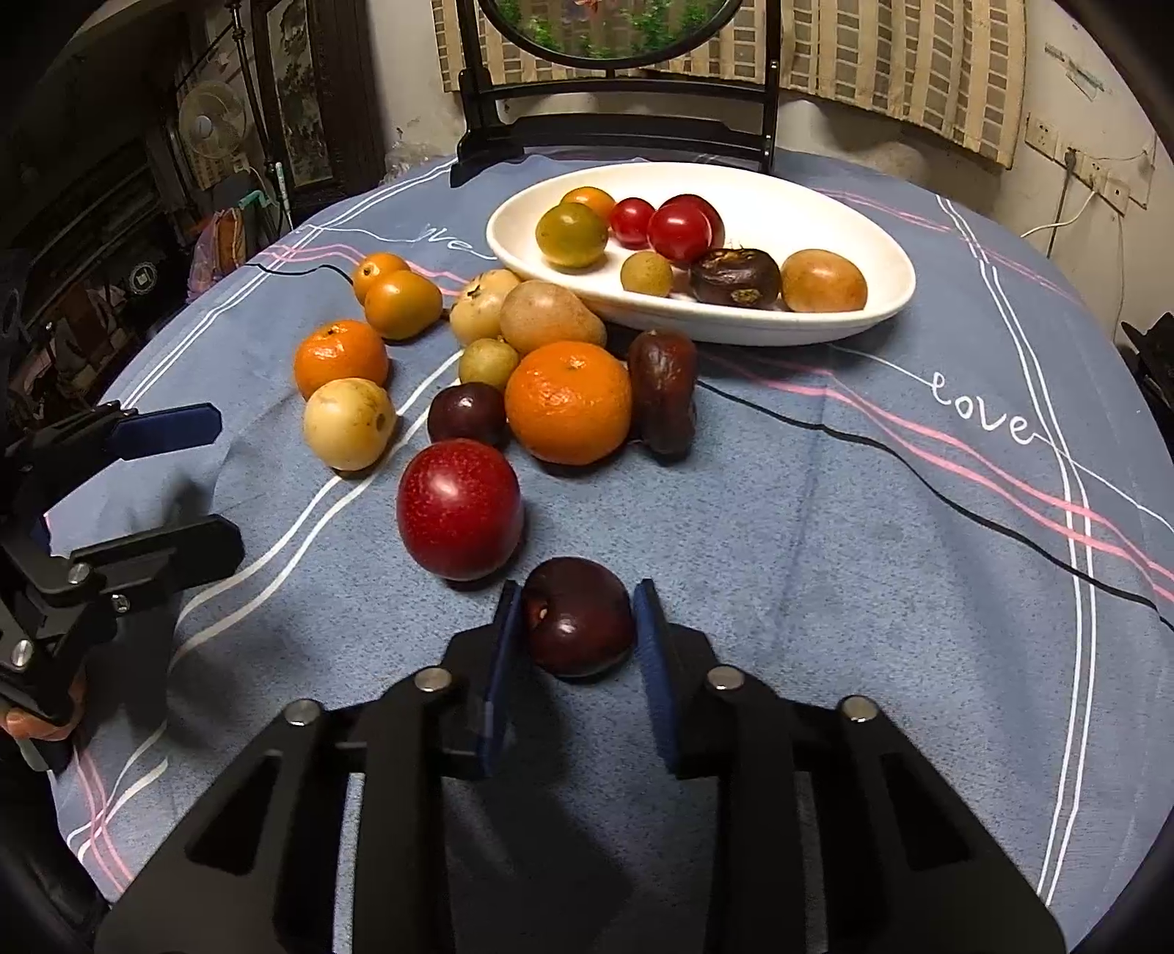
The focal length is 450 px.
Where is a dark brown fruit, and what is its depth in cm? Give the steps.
Pixel: (662, 359)
Opposite edges: (662, 330), (662, 456)
Size in pixels = 456 − 330 = 126 px
Physical size ≈ 4.2 cm
Depth = focal length × physical size / size in pixels = 450 × 4.2 / 126 = 15.0 cm
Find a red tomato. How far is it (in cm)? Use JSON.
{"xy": [629, 216], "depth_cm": 23.6}
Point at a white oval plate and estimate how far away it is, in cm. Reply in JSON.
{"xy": [768, 213], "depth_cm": 27.3}
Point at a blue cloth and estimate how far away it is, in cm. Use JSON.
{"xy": [825, 574], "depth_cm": 12.3}
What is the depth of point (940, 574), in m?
0.112
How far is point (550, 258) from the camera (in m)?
0.225
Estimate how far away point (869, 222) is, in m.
0.227
